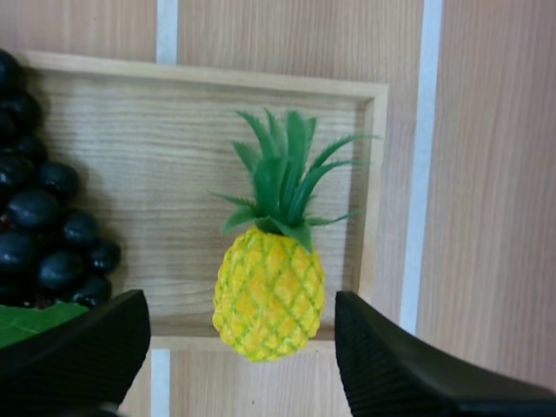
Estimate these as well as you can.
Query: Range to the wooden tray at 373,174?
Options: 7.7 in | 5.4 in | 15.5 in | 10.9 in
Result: 7.7 in
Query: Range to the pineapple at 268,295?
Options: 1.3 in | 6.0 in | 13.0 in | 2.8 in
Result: 6.0 in
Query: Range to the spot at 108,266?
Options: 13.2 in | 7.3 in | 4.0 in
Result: 7.3 in
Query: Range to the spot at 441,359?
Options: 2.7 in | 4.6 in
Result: 2.7 in
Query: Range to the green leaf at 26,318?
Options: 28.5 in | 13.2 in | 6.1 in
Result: 6.1 in
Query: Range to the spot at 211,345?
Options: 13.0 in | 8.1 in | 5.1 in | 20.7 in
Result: 8.1 in
